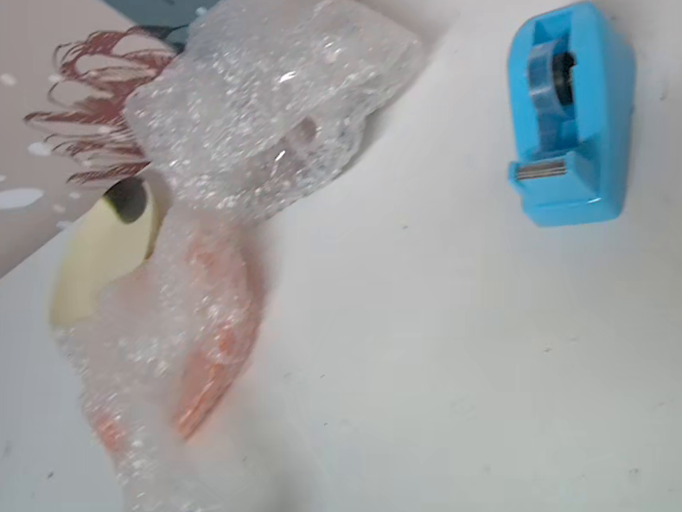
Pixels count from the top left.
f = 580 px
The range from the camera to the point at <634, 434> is 23 cm.
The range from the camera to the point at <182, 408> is 41 cm.
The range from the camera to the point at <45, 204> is 75 cm.
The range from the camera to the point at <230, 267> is 43 cm.
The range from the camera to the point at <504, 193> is 32 cm.
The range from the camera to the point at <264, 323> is 43 cm.
